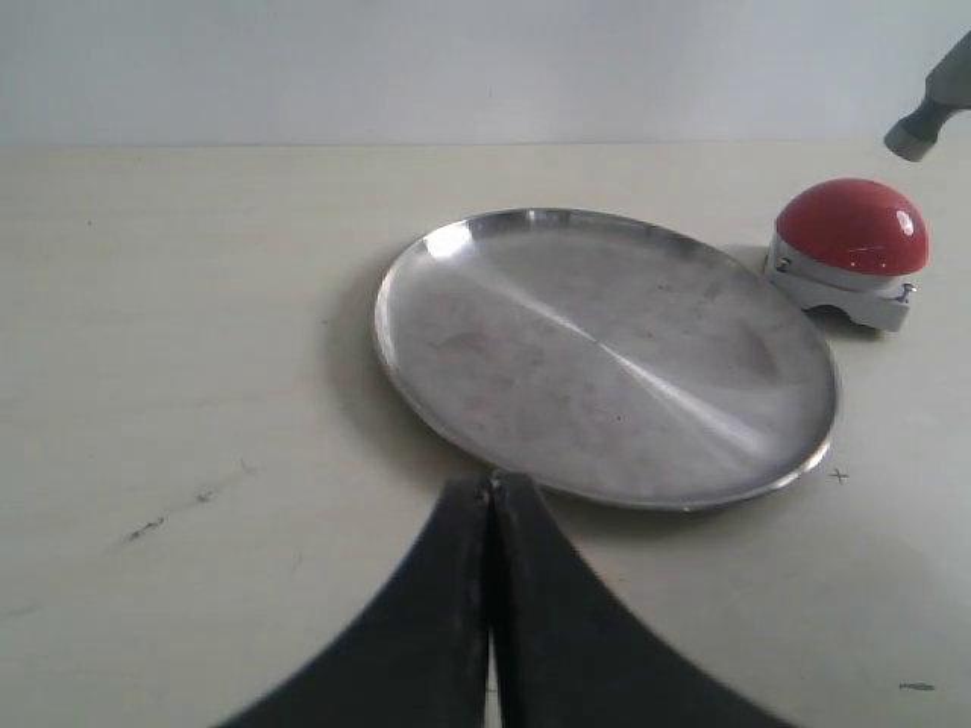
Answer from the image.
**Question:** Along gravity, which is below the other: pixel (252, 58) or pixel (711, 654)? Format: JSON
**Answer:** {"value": "pixel (711, 654)"}

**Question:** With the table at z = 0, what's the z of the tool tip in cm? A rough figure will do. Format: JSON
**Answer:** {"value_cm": 16}

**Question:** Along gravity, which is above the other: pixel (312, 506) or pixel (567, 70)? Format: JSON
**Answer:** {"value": "pixel (567, 70)"}

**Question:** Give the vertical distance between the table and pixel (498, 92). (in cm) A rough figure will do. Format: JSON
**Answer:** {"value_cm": 4}

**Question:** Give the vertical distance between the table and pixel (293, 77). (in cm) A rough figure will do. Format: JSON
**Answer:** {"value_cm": 5}

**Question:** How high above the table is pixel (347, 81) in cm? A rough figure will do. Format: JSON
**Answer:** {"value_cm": 5}

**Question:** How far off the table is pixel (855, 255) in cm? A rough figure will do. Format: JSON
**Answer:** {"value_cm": 4}

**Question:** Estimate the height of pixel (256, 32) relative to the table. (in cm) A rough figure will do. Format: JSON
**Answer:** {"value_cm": 9}

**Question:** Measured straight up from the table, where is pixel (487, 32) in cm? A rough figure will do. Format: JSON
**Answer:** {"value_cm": 9}

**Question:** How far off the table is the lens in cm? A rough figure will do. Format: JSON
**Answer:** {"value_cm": 26}

